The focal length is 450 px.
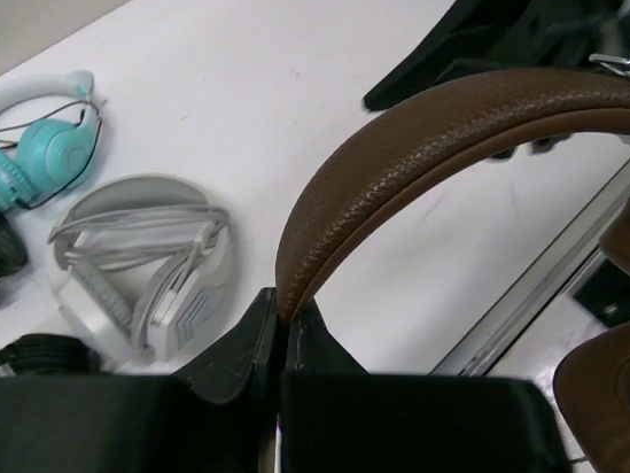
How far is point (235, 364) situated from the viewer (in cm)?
8.6

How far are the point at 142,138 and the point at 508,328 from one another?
51.3cm

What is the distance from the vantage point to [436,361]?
484 millimetres

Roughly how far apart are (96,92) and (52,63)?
9.2 cm

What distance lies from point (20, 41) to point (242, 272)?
1.546 ft

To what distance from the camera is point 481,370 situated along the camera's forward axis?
0.485 metres

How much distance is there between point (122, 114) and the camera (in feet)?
2.016

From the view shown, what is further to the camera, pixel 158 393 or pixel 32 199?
pixel 32 199

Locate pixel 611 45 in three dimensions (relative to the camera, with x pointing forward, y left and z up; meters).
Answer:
(0.178, -0.115, 0.074)

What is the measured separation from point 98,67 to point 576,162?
67.4cm

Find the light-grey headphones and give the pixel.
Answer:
(146, 270)

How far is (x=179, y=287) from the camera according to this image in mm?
414

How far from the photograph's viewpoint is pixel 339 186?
0.365ft

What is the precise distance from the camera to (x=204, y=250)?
45.2 cm

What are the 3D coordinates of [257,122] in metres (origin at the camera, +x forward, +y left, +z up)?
(0.612, 0.078, 0.154)

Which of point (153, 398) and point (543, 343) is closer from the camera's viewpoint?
point (153, 398)

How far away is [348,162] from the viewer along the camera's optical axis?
115 millimetres

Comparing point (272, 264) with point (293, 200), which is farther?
point (293, 200)
